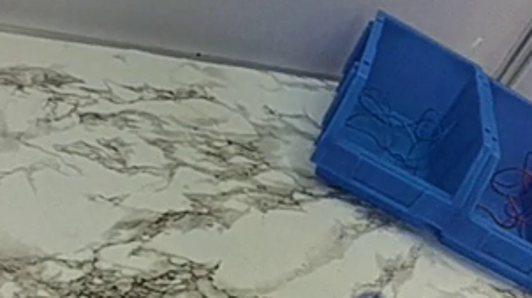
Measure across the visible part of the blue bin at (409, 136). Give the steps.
Real span ≈ 16.9 cm
Opposite edges: (339, 89), (493, 167)
Apparent span = √((493 - 339)² + (167 - 89)²) = 173 px
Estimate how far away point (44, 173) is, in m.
0.437
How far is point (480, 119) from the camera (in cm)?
59.8
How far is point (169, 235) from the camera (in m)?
0.445
